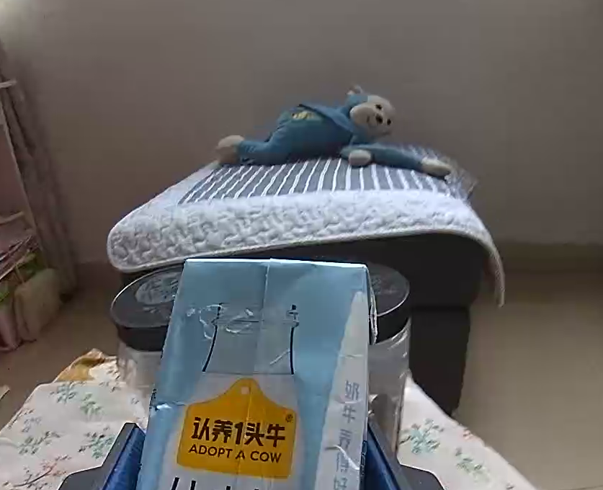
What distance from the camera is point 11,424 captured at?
0.424m

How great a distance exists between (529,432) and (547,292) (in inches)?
21.15

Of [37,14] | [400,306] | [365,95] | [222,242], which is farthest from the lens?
[37,14]

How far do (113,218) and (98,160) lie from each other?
0.191 metres

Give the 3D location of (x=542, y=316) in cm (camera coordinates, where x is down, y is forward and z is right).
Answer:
(15.1, 98.0, 60.4)

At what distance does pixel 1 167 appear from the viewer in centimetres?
111.3

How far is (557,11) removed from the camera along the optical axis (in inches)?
36.41

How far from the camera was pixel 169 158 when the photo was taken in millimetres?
1200

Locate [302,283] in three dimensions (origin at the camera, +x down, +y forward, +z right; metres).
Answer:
(0.009, 0.107, 0.000)

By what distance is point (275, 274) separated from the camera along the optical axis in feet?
0.356

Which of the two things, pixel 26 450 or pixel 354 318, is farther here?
pixel 26 450

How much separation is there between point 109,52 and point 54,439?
1066 millimetres

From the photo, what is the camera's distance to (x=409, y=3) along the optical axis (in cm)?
98.4

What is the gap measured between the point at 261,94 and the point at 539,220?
835 mm

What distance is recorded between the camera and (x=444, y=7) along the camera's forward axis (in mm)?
976

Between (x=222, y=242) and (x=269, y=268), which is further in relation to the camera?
(x=222, y=242)

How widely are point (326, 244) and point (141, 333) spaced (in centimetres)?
32.9

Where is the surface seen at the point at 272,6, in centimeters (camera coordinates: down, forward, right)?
(-61.6, 102.0, -5.6)

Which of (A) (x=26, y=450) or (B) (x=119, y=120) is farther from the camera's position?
(B) (x=119, y=120)

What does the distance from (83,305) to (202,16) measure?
0.924 metres

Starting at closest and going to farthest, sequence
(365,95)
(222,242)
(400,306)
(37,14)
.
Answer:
(400,306), (222,242), (365,95), (37,14)

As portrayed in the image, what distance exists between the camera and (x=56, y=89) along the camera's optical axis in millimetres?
1134

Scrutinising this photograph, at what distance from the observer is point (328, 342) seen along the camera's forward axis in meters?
0.098
